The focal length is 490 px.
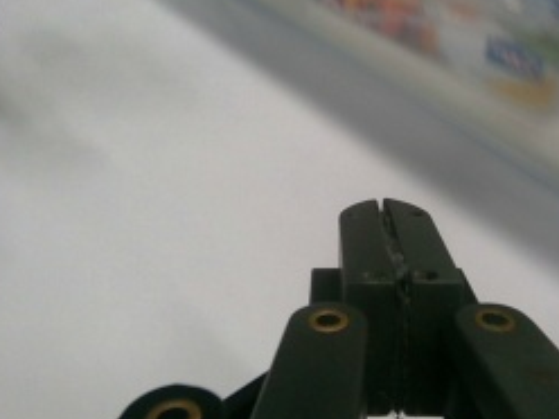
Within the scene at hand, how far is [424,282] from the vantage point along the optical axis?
0.08 m

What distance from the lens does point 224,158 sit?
27.6 centimetres

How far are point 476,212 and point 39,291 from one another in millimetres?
213

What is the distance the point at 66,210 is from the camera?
0.27 m

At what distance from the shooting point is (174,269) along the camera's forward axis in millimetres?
240

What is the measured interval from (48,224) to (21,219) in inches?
0.61

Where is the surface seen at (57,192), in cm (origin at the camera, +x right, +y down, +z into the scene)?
(-11.6, -0.9, 27.6)

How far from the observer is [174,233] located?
252 millimetres

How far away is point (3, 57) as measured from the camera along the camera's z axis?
0.35 m

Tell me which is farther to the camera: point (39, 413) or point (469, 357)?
point (39, 413)

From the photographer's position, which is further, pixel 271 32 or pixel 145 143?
pixel 271 32

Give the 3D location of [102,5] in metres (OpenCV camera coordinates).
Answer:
(-0.127, -0.149, 0.375)

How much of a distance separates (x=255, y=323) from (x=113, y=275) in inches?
2.90

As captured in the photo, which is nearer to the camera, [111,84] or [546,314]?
[546,314]

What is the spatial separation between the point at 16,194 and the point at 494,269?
0.814 feet

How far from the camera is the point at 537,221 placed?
229 mm

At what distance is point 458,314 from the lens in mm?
71
